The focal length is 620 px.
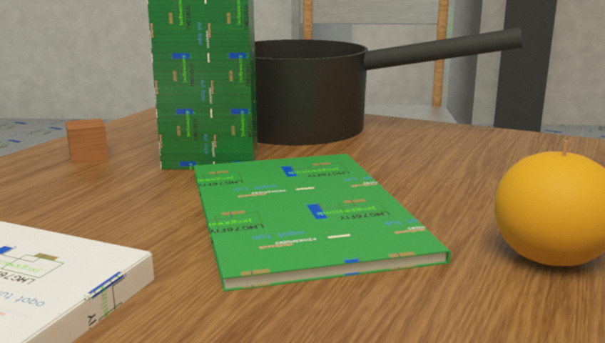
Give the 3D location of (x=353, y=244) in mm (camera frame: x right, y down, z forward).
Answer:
(35, 50, 423)

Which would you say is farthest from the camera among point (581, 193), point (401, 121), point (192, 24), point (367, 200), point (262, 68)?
point (401, 121)

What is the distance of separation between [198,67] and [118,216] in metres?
0.161

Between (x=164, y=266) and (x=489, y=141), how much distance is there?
1.393 ft

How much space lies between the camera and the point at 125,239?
454 mm

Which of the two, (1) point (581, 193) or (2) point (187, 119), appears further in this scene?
(2) point (187, 119)

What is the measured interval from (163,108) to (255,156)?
0.338ft

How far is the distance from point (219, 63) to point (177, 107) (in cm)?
5.9

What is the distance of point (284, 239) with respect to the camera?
1.411 feet

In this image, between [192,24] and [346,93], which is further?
[346,93]

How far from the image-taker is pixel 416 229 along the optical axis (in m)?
0.445

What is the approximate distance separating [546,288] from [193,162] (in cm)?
34.5

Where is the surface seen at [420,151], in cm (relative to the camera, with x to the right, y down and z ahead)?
(12.6, -2.1, 65.7)

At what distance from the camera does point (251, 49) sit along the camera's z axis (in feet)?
1.910

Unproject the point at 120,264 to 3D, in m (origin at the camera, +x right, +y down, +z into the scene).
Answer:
(-0.111, 0.056, 0.376)

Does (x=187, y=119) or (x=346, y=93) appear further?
(x=346, y=93)

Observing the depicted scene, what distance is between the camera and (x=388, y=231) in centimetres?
44.3

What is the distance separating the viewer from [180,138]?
59.2cm

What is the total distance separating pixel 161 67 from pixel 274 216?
0.645 ft

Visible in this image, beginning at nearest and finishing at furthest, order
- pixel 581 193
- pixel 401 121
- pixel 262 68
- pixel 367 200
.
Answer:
pixel 581 193, pixel 367 200, pixel 262 68, pixel 401 121

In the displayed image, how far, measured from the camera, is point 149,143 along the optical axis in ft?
2.254

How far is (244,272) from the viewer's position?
0.385m

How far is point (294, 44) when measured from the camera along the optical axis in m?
0.805
